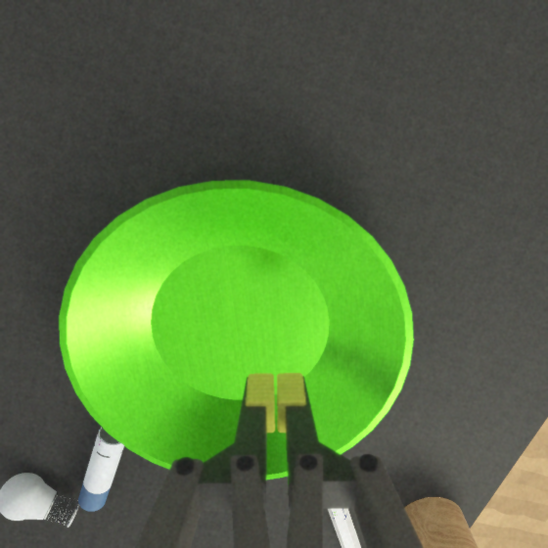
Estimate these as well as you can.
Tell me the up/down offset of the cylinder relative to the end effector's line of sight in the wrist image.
12.5 centimeters down.
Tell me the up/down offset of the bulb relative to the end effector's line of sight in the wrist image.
10.3 centimeters down.
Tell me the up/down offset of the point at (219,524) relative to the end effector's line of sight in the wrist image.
14.5 centimeters down.
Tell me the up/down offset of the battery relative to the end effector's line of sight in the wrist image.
8.7 centimeters down.
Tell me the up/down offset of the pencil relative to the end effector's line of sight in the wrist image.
13.6 centimeters down.
